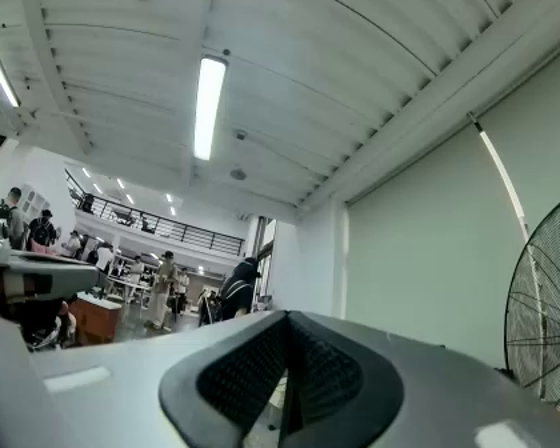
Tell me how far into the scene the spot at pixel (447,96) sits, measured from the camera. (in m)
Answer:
1.06 m
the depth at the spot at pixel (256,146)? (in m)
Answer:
2.24 m
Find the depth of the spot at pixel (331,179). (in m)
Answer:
2.51 m
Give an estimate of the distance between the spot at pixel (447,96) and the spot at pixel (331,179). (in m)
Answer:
1.61 m
